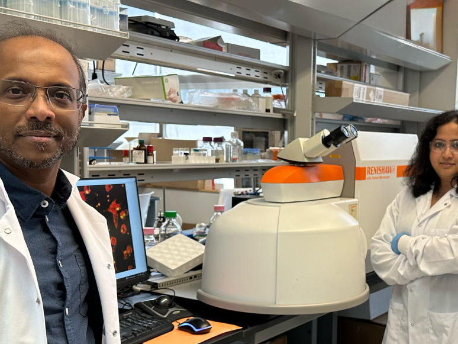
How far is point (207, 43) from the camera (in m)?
2.93
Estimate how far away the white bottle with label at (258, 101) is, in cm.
318.0
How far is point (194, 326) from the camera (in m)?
1.64
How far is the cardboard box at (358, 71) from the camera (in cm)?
390.2
